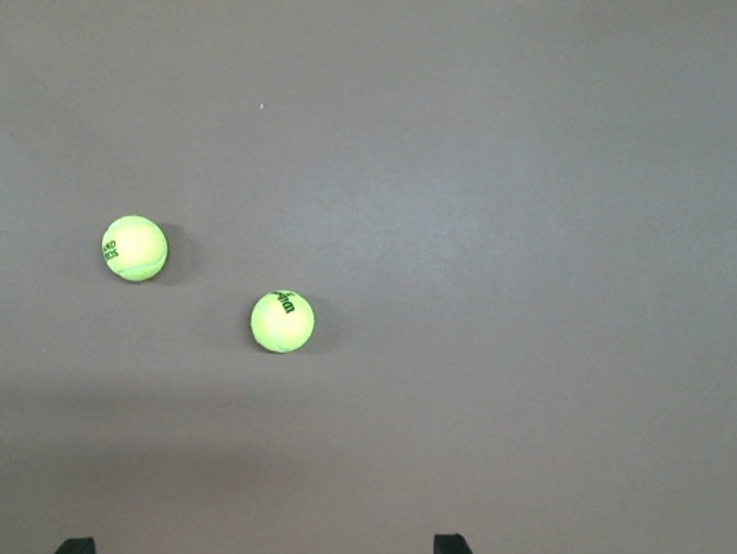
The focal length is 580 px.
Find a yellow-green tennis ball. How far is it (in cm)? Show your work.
Position in the image: (133, 242)
Edges: (134, 215), (134, 280)
Apparent span = 280 - 215 = 65 px
Actual span ≈ 6.8 cm
Distance from the camera = focal length · actual span / apparent span = 580 · 6.8 / 65 = 60.7 cm
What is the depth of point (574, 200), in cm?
65.2
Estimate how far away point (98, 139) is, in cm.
64.1
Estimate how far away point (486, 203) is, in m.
0.651
